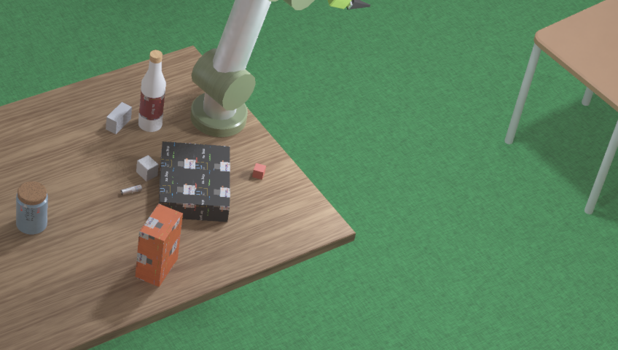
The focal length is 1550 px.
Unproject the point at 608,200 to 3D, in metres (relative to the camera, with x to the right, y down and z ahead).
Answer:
(0.981, 0.085, 5.093)

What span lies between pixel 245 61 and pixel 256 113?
1.347m

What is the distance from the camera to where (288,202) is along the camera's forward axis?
3791 millimetres

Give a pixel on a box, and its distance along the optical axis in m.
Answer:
(195, 180), 3.725 m

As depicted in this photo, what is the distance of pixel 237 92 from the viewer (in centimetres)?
384.5

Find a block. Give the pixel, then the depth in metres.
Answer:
(147, 168), 3.751 metres

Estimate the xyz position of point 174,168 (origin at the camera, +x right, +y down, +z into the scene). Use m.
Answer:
(-0.324, -0.017, 3.746)

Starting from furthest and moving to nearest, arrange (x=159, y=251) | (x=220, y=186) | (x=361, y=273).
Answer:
1. (x=361, y=273)
2. (x=220, y=186)
3. (x=159, y=251)

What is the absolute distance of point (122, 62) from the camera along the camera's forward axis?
5256 mm

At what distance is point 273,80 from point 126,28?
0.553 m

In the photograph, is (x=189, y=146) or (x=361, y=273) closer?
(x=189, y=146)

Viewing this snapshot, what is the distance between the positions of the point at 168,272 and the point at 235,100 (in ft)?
1.701

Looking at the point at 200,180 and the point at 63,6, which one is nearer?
the point at 200,180

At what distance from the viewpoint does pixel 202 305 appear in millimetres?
4541

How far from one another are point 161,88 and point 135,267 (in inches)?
19.25

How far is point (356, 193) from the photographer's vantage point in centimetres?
495.9

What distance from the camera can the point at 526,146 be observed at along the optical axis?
522.7cm

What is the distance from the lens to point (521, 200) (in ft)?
16.528

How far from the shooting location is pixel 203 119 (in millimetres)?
3908
